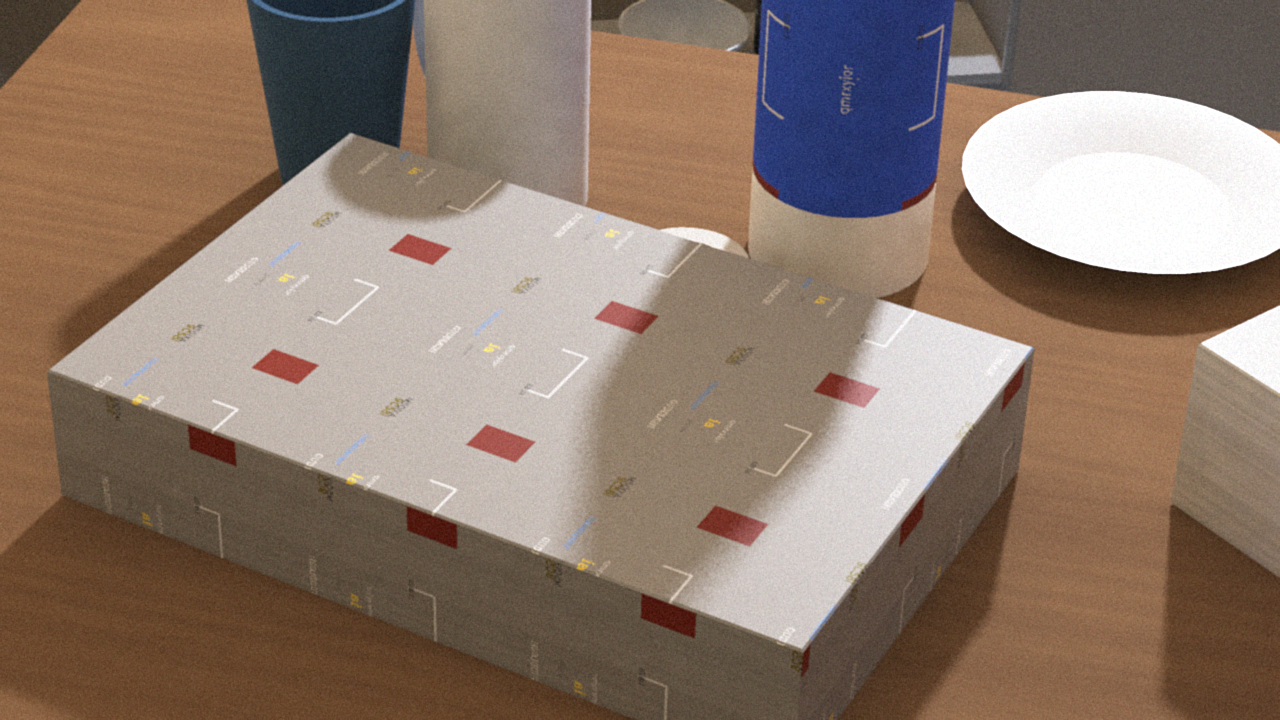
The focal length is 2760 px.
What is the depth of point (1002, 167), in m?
1.20
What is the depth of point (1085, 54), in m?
3.11
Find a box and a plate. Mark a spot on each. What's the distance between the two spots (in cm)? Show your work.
Box: at (549, 436), depth ≈ 95.4 cm
Plate: at (1129, 181), depth ≈ 120.6 cm
Difference across the image ≈ 26.7 cm
Depth difference = 120.6 - 95.4 = 25.2 cm
Total distance = sqrt(difference across the image^2 + depth difference^2) = sqrt(26.7^2 + 25.2^2) = 36.7 cm
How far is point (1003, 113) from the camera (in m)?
1.23
